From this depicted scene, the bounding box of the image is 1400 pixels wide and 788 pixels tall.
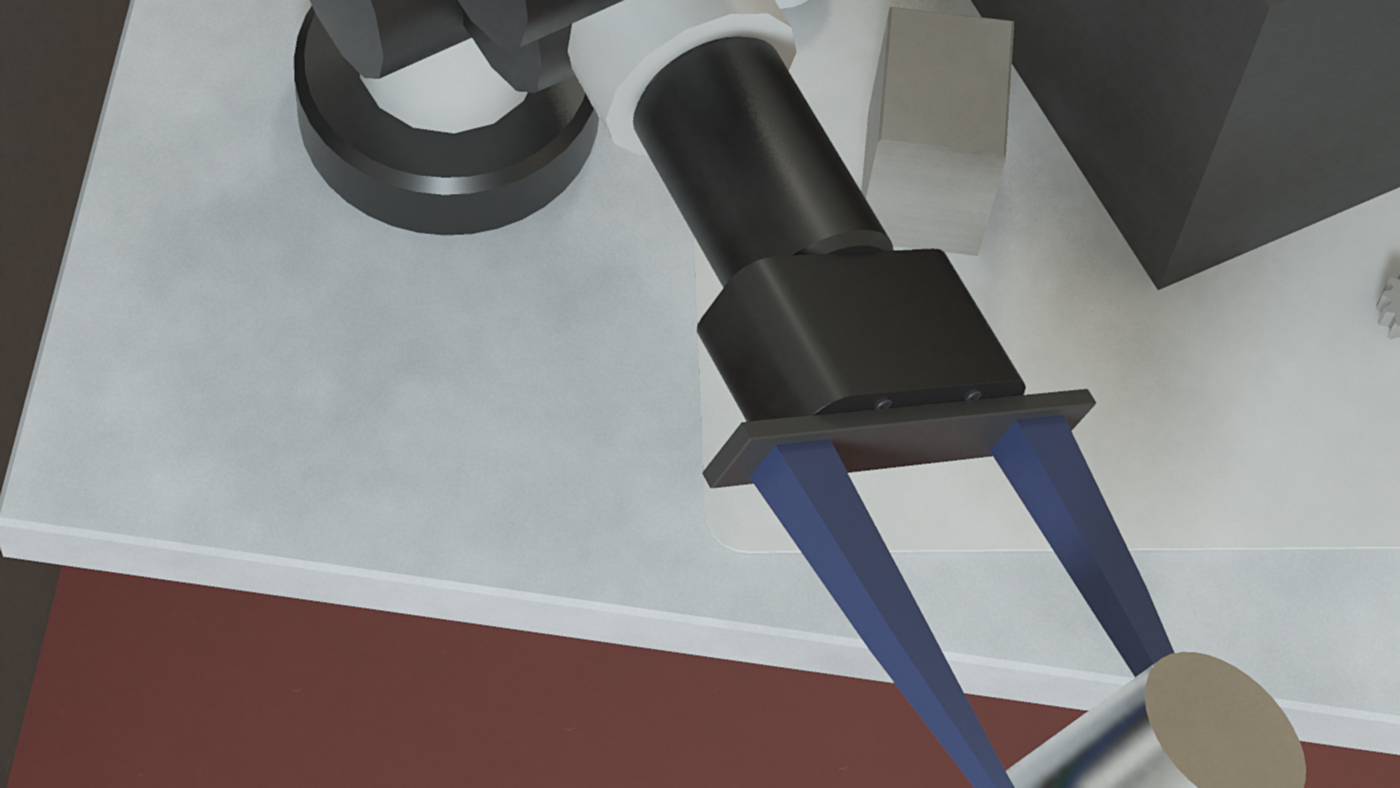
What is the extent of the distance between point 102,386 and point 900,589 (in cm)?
34.2

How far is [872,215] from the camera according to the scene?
855 mm

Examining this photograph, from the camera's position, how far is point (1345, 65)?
3.170 feet

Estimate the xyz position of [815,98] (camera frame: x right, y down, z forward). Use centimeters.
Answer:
(4.1, -10.5, 108.2)

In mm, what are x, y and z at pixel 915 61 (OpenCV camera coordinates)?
(72, -111, 1013)

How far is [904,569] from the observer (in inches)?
39.33

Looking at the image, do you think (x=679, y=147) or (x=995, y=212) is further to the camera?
(x=995, y=212)

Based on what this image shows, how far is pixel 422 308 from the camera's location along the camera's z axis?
1.033 metres

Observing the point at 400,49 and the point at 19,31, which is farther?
the point at 19,31

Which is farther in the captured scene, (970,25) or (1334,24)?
(970,25)

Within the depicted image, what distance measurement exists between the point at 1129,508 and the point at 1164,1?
17.0cm

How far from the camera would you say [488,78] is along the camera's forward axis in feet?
3.292

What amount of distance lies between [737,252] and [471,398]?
0.641ft

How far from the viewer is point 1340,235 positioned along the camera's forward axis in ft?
3.507

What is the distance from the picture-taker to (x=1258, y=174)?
100.8 centimetres

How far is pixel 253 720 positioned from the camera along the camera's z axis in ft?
5.647

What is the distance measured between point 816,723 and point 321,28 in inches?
31.20

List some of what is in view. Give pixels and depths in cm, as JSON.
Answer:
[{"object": "block", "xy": [938, 128], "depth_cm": 100.1}]
